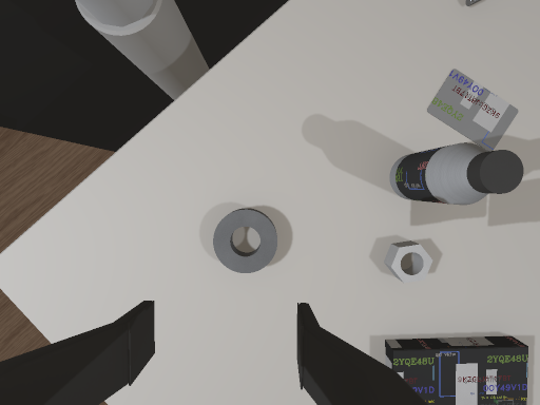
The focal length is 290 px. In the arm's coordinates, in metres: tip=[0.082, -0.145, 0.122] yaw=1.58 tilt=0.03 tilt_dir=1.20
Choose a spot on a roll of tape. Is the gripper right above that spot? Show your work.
Roll of tape: pixel (238, 256)
Spot straight below the gripper: (252, 239)
Gap right in the picture: about -0.012 m
Gap up in the picture: about -0.015 m
Picture right, in the arm's axes = (cos(yaw), sin(yaw)) = (cos(1.58), sin(1.58)) = (-0.009, 1.000)
Picture up, in the arm's axes = (-sin(yaw), cos(yaw)) = (-1.000, -0.009)
Move = gap right * picture right + gap up * picture up = -0.012 * (-0.009, 1.000) + (-0.015) * (-1.000, -0.009) = (0.015, -0.012) m
Goal = tip + move = (0.082, -0.145) + (0.015, -0.012) = (0.097, -0.157) m
Distance to move = sqrt(0.015^2 + (-0.012)^2) = 0.019 m
Lined up (within 0.02 m)? 0.019 < 0.02, so yes
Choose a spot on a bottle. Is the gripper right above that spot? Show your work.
Bottle: pixel (456, 174)
Spot straight below the gripper: (252, 239)
Gap right in the picture: about 0.160 m
Gap up in the picture: about 0.070 m
Picture right, in the arm's axes = (cos(yaw), sin(yaw)) = (cos(1.58), sin(1.58)) = (-0.009, 1.000)
Picture up, in the arm's axes = (-sin(yaw), cos(yaw)) = (-1.000, -0.009)
Move = gap right * picture right + gap up * picture up = 0.160 * (-0.009, 1.000) + 0.070 * (-1.000, -0.009) = (-0.071, 0.159) m
Goal = tip + move = (0.082, -0.145) + (-0.071, 0.159) = (0.011, 0.014) m
Distance to move = sqrt((-0.071)^2 + 0.159^2) = 0.174 m
Lined up (within 0.02 m)? 0.174 >= 0.02, so no
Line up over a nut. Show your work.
Nut: pixel (417, 265)
Spot straight below the gripper: (252, 239)
Gap right in the picture: about 0.181 m
Gap up in the picture: about -0.025 m
Picture right, in the arm's axes = (cos(yaw), sin(yaw)) = (cos(1.58), sin(1.58)) = (-0.009, 1.000)
Picture up, in the arm's axes = (-sin(yaw), cos(yaw)) = (-1.000, -0.009)
Move = gap right * picture right + gap up * picture up = 0.181 * (-0.009, 1.000) + (-0.025) * (-1.000, -0.009) = (0.023, 0.181) m
Goal = tip + move = (0.082, -0.145) + (0.023, 0.181) = (0.105, 0.036) m
Distance to move = sqrt(0.023^2 + 0.181^2) = 0.182 m
Lined up before moving (within 0.02 m)? 0.182 >= 0.02, so no
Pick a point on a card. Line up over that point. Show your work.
Card: pixel (473, 110)
Spot straight below the gripper: (252, 239)
Gap right in the picture: about 0.239 m
Gap up in the picture: about 0.144 m
Picture right, in the arm's axes = (cos(yaw), sin(yaw)) = (cos(1.58), sin(1.58)) = (-0.009, 1.000)
Picture up, in the arm's axes = (-sin(yaw), cos(yaw)) = (-1.000, -0.009)
Move = gap right * picture right + gap up * picture up = 0.239 * (-0.009, 1.000) + 0.144 * (-1.000, -0.009) = (-0.146, 0.238) m
Goal = tip + move = (0.082, -0.145) + (-0.146, 0.238) = (-0.064, 0.093) m
Distance to move = sqrt((-0.146)^2 + 0.238^2) = 0.279 m
Lined up before moving (within 0.02 m)? 0.279 >= 0.02, so no
